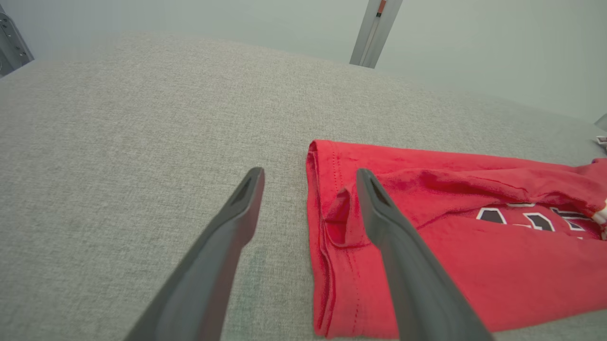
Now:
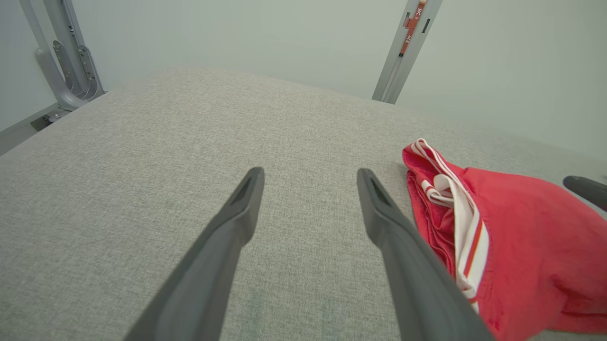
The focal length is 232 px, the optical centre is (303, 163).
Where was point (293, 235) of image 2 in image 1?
[248, 253]
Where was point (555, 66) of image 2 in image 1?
[540, 22]
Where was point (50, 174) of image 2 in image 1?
out of view
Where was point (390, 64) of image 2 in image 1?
[368, 25]
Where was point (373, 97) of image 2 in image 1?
[351, 61]
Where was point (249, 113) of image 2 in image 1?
[193, 86]
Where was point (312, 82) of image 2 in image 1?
[282, 46]
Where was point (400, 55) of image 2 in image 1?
[378, 14]
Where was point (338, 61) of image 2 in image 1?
[310, 20]
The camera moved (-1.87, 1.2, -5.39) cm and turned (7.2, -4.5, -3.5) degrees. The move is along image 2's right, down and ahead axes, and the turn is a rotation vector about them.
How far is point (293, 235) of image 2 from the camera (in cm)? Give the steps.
Match in image 1: (248, 253)
Lens distortion: small
With the camera's turn undone = (248, 253) rotated by (-7.2, 4.5, 3.5) degrees = (258, 283)
Shift in y = 283 - 235 = 48 px
Pixels from centre = 283 - 163 = 120 px
Depth = (focal length × move down - pixels from centre × move ahead) / shift = (232 × 1.2 - 120 × (-5.39)) / 48 = (278.4 - (-646.8)) / 48 = 925.2 / 48 = 19.3 cm
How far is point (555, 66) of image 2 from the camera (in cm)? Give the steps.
Match in image 1: (540, 22)
Lens distortion: too large to triangulate
Depth by eye ≈ 62.4 cm
